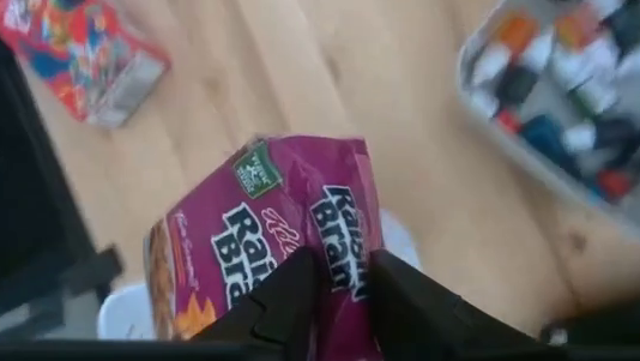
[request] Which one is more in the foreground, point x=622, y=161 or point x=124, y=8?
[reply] point x=622, y=161
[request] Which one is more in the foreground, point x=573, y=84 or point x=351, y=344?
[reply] point x=351, y=344
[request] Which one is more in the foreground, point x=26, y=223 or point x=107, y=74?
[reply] point x=107, y=74
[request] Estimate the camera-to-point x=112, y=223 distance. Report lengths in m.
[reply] 0.321 m
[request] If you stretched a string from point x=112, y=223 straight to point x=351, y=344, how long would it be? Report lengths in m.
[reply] 0.296 m
